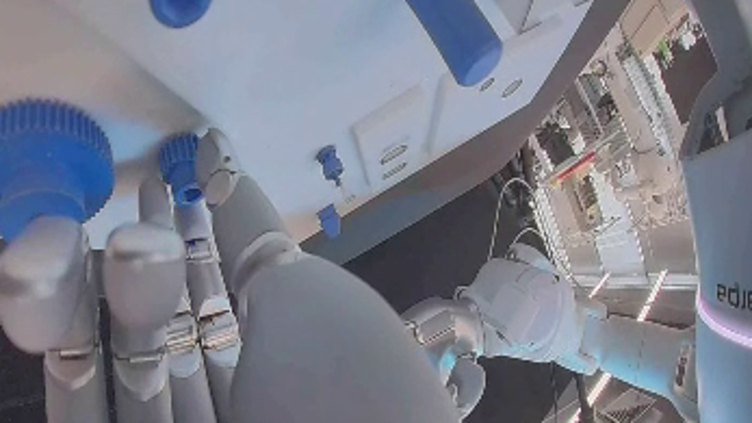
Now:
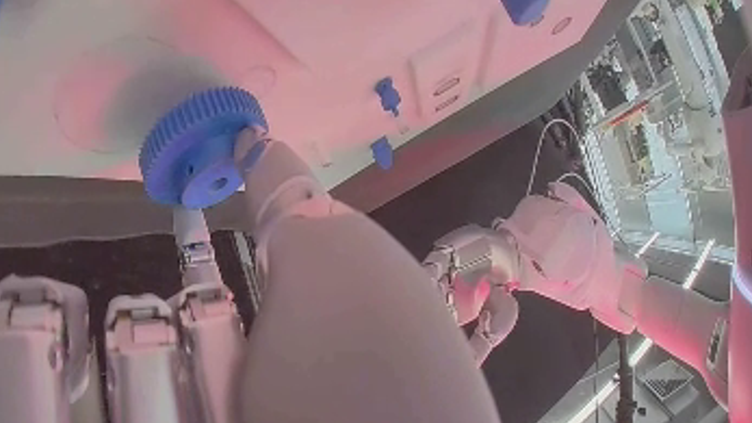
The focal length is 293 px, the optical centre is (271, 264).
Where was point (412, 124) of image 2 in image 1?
[359, 192]
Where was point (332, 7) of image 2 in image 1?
[249, 67]
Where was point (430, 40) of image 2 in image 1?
[372, 105]
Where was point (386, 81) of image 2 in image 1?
[329, 149]
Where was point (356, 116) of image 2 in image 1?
[296, 185]
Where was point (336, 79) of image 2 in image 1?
[268, 147]
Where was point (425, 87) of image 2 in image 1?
[371, 155]
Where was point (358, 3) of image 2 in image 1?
[282, 62]
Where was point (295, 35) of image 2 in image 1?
[207, 99]
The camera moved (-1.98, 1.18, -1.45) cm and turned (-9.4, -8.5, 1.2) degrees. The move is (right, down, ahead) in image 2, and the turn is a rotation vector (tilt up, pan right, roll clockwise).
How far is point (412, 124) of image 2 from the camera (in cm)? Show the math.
In image 1: (359, 192)
Lens distortion: too large to triangulate
Depth by eye: about 27.8 cm
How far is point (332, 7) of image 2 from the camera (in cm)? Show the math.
In image 1: (249, 67)
Lens distortion: too large to triangulate
Depth by eye: about 9.8 cm
